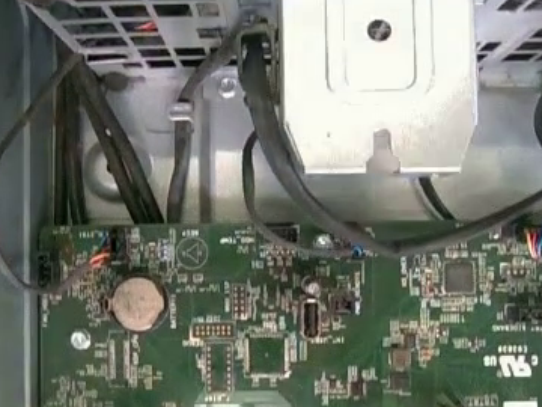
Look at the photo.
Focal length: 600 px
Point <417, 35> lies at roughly 15.2 cm from the camera.
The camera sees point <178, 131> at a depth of 24.7 cm.
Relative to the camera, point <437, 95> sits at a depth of 15.1 cm.
